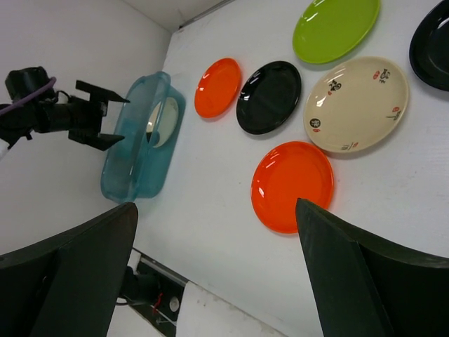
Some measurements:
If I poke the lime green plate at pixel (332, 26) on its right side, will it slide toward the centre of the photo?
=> yes
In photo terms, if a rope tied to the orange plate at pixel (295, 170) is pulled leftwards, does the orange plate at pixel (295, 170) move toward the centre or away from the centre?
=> toward the centre
